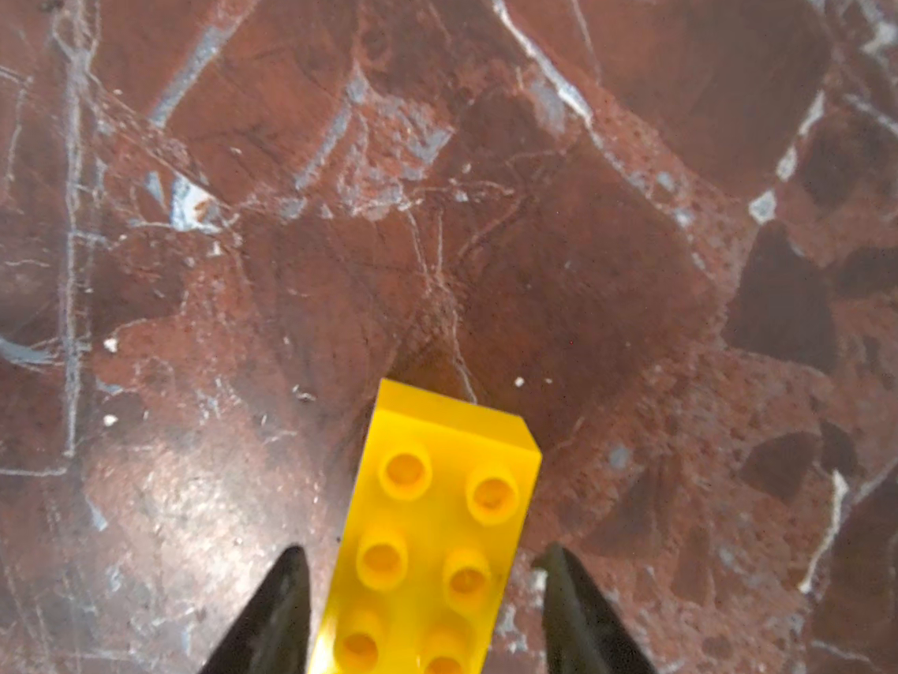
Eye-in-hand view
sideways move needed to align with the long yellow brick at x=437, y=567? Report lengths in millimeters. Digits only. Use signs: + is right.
2
